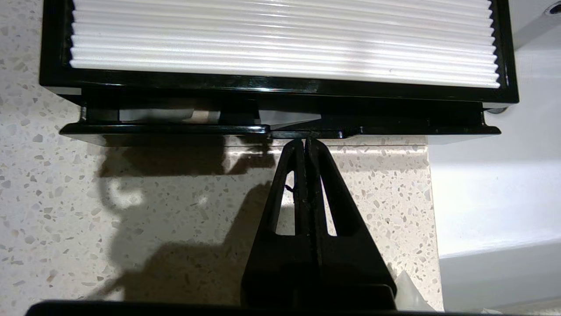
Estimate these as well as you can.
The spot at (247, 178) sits 7.1 inches from the camera.
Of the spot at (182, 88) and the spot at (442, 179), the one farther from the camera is the spot at (442, 179).
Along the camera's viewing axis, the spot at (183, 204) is 6.8 inches out.
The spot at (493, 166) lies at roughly 15.1 inches from the camera.
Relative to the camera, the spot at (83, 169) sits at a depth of 6.5 inches.
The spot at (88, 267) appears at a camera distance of 6.3 inches.
